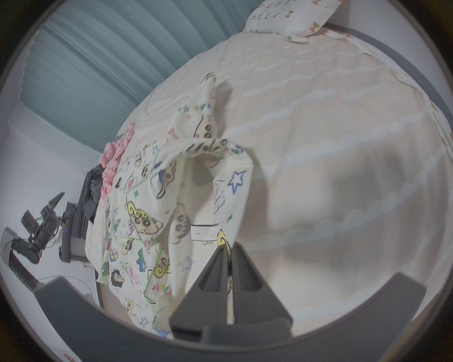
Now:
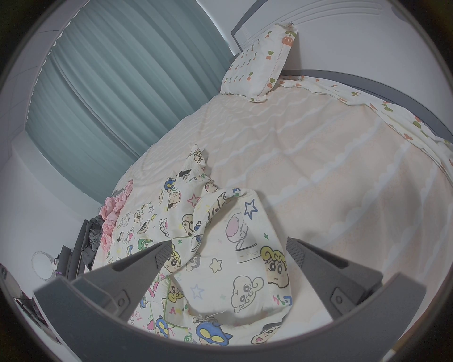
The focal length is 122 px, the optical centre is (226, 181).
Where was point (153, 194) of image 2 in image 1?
[158, 132]
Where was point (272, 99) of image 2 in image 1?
[315, 43]
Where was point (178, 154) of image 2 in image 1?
[190, 88]
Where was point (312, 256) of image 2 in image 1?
on the gripper
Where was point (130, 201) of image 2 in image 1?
[131, 144]
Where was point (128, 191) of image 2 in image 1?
[130, 134]
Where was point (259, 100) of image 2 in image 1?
[299, 41]
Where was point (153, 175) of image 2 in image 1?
[158, 114]
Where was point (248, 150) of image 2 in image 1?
[292, 83]
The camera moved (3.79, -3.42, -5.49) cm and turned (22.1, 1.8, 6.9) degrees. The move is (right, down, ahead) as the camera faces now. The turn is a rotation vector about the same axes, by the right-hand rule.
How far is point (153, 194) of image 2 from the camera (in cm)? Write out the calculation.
In image 1: (158, 132)
Lens distortion: too large to triangulate
Estimated depth ≈ 37.4 cm
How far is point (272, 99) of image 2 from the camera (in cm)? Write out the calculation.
In image 1: (315, 43)
Lens distortion: too large to triangulate
Estimated depth ≈ 38.0 cm
